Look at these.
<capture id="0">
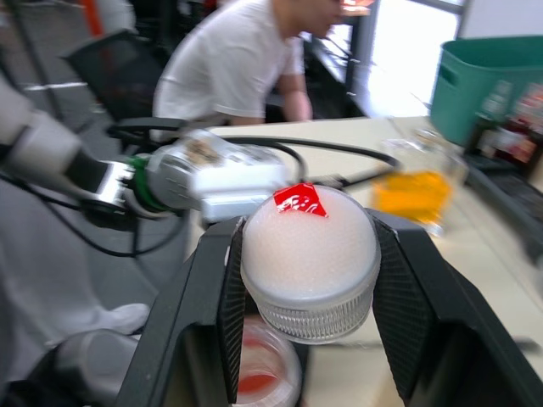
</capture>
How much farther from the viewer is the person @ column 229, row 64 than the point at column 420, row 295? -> Approx. 78.3 cm.
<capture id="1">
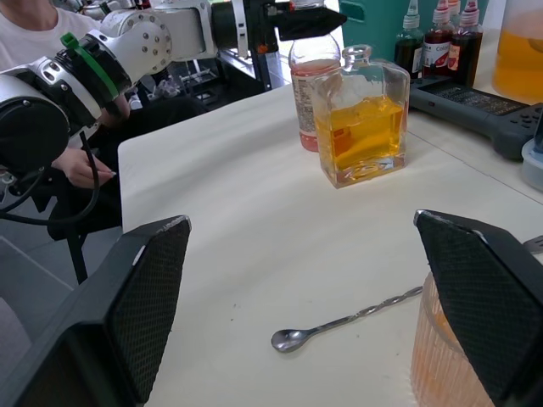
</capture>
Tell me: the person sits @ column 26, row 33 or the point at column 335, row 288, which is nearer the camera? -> The point at column 335, row 288.
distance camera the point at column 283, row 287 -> Approx. 29.3 cm.
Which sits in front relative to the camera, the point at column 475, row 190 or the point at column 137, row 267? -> The point at column 137, row 267.
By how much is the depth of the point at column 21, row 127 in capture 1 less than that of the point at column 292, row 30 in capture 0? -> 59.7 cm.
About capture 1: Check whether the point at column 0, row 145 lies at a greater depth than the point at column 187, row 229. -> Yes.
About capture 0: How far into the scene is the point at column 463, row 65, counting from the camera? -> Approx. 55.5 cm.
